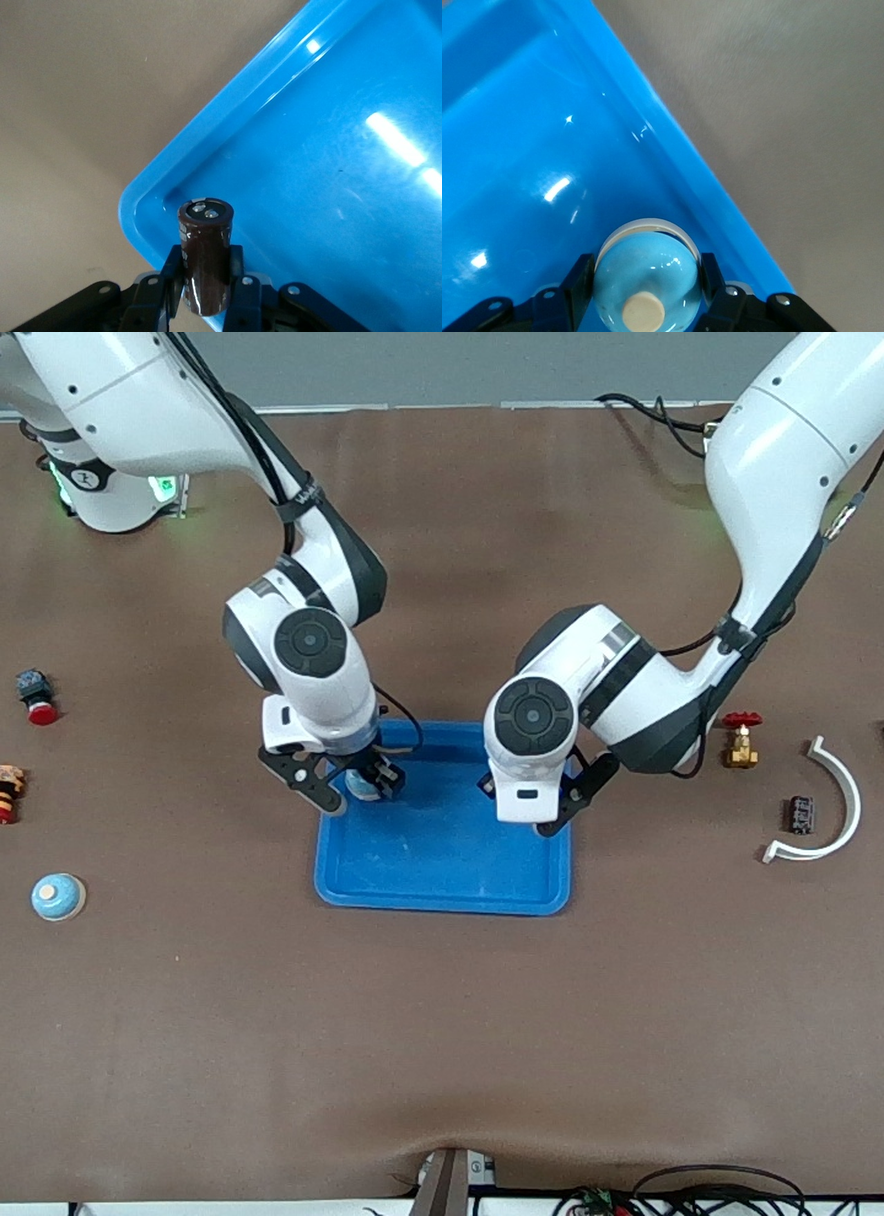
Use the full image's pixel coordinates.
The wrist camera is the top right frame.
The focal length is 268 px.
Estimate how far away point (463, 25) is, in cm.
13.8
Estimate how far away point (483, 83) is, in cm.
16.8
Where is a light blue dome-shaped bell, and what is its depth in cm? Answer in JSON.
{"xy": [647, 280], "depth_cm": 12.4}
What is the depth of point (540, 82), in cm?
16.8
